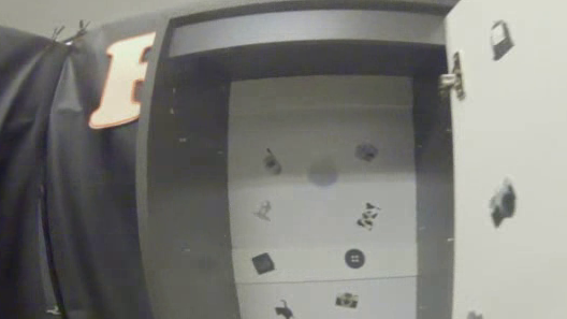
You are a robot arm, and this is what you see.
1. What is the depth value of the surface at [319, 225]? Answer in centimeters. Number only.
63.0
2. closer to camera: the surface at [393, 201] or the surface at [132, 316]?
surface at [393, 201]
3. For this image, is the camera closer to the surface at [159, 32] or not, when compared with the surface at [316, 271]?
Yes.
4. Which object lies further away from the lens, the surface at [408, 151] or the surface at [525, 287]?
surface at [408, 151]
